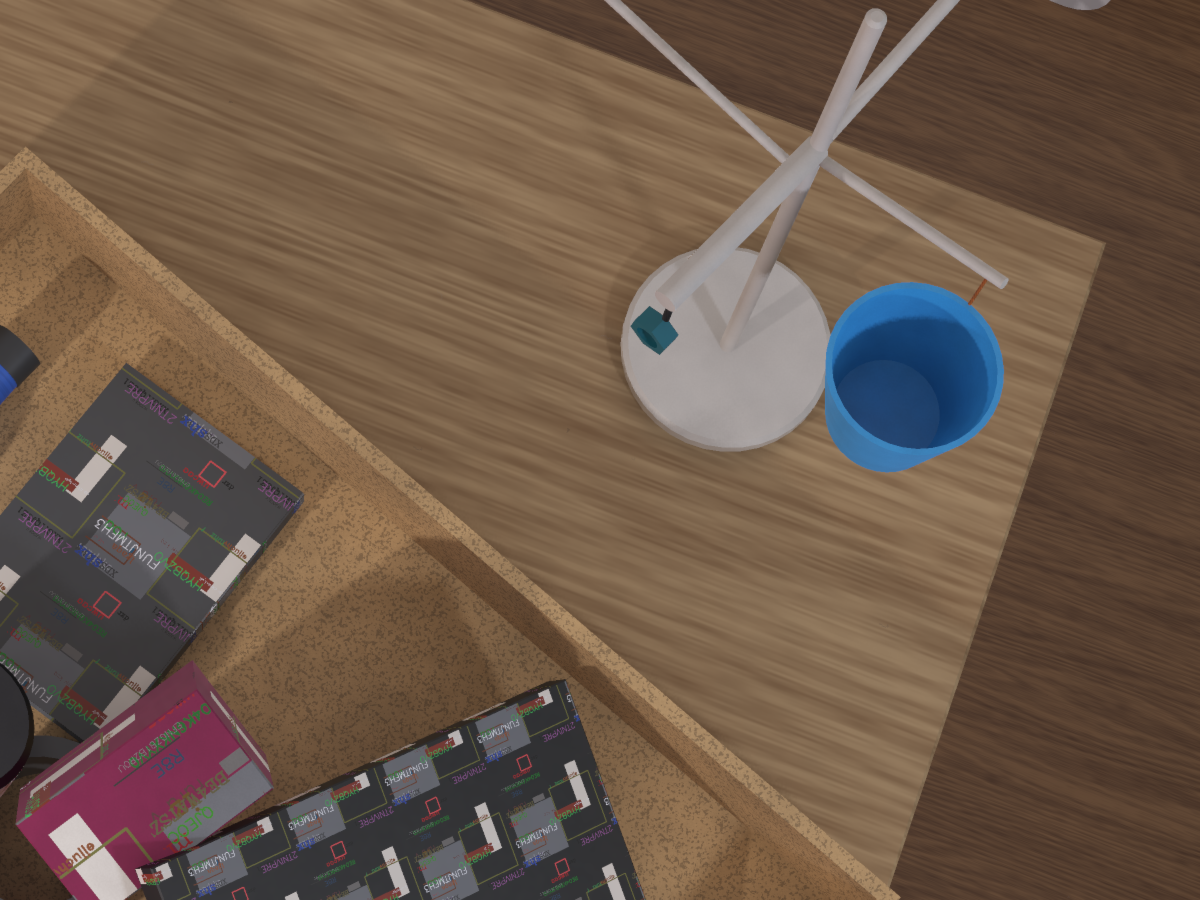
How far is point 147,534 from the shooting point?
1670 mm

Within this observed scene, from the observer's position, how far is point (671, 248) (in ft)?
5.79

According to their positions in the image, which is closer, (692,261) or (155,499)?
(692,261)

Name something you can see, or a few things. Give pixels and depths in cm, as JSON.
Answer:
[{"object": "cup", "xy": [909, 376], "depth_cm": 152.4}, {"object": "box", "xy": [143, 788], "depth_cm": 150.4}]

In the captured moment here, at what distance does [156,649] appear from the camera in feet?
5.42

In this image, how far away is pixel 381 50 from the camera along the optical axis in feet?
5.84

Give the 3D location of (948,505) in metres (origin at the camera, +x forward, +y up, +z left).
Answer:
(1.739, -0.031, -0.192)

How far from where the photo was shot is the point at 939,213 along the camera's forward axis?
1.79 m

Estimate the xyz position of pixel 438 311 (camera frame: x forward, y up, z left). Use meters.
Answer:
(1.741, 0.076, 0.089)

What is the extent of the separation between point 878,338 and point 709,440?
23.6 centimetres

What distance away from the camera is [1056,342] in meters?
1.77

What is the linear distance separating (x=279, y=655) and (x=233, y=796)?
0.17 metres

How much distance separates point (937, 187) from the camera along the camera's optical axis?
179.0 cm

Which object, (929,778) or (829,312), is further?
(929,778)

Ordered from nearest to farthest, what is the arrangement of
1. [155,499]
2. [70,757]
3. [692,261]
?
1. [692,261]
2. [70,757]
3. [155,499]

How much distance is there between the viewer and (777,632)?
1.71 metres

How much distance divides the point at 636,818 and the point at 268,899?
0.24 meters

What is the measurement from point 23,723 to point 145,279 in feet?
0.82
